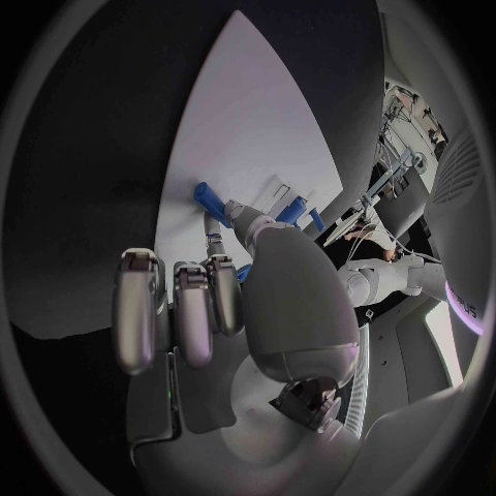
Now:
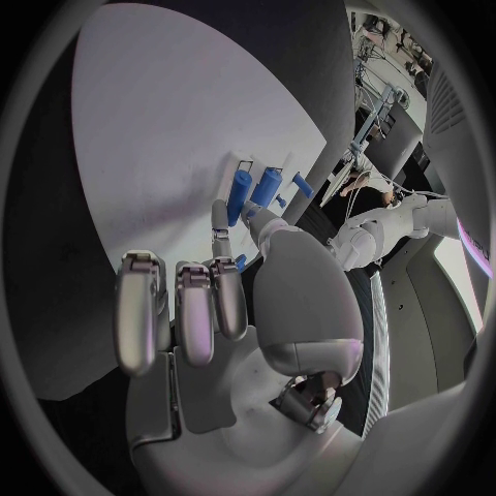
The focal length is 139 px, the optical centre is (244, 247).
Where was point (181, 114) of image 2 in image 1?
[259, 134]
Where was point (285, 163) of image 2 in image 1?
[308, 197]
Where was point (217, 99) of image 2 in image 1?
[282, 134]
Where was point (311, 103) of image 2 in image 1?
[339, 155]
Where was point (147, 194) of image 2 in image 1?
[213, 179]
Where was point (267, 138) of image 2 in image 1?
[301, 173]
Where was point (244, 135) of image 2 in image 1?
[288, 166]
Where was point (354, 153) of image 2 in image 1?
[365, 205]
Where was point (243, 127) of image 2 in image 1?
[290, 160]
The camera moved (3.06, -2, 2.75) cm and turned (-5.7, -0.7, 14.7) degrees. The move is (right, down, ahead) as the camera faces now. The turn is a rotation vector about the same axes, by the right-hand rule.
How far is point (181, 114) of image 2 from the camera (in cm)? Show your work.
Match in image 1: (259, 134)
Lens distortion: too large to triangulate
Estimated depth: about 6.3 cm
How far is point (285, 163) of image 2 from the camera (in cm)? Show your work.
Match in image 1: (308, 197)
Lens distortion: too large to triangulate
Estimated depth: about 19.4 cm
